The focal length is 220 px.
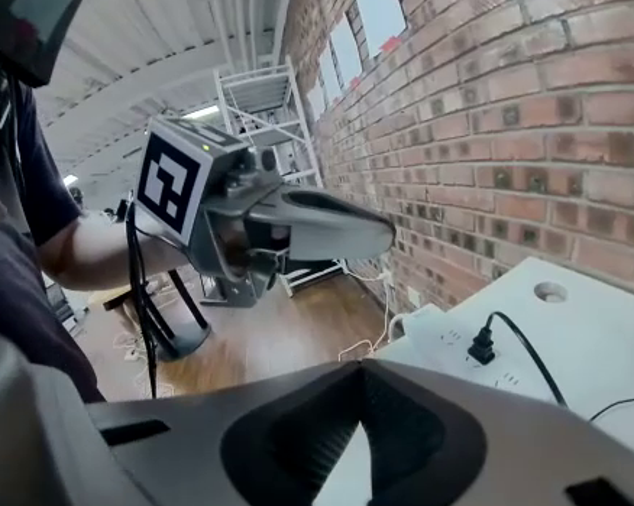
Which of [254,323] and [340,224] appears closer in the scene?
[340,224]

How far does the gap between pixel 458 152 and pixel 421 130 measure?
5.62 inches

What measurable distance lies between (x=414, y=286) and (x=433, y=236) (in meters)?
0.317

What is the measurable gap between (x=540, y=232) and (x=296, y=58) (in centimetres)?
190.0

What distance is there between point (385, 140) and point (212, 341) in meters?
1.873

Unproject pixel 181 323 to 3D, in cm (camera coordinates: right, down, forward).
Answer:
(-140.9, 70.9, 211.4)

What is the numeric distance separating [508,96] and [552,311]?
37.9 cm

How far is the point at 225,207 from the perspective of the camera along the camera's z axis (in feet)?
0.431

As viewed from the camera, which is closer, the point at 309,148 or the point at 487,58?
the point at 487,58

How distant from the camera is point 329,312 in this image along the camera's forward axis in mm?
1604

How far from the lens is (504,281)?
289 millimetres

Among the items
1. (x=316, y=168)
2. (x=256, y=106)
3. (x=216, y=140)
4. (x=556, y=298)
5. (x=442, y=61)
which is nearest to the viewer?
(x=216, y=140)

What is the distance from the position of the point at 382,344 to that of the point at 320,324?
0.499 m

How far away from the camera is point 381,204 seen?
0.918m

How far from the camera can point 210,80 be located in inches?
94.90

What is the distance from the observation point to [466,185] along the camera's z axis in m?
0.428

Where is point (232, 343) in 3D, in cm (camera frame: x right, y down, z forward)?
(-66.4, 68.5, 161.9)

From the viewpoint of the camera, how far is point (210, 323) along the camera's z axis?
1.988 m

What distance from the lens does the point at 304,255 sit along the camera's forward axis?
0.147 m

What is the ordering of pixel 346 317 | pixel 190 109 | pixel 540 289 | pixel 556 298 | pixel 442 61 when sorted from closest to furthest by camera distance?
pixel 556 298 < pixel 540 289 < pixel 442 61 < pixel 346 317 < pixel 190 109

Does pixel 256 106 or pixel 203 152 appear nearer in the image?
pixel 203 152

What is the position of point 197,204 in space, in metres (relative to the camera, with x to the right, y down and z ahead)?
(-0.072, -0.028, 0.125)

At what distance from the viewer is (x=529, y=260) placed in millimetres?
301
